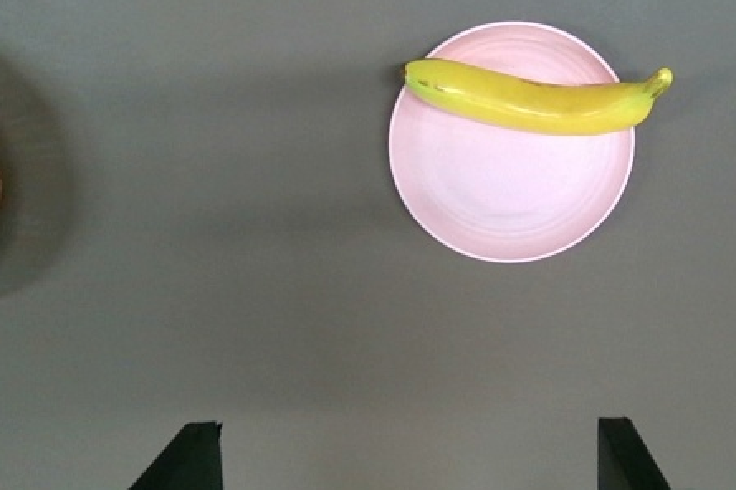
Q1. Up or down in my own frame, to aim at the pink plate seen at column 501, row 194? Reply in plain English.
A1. From the wrist cam's viewpoint, getting the tool on the pink plate seen at column 501, row 194 means going up.

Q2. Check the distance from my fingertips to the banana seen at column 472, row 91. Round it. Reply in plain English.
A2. The Euclidean distance from the gripper fingertips to the banana seen at column 472, row 91 is 0.34 m.

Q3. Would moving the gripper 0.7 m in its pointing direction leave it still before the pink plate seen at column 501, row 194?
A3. no

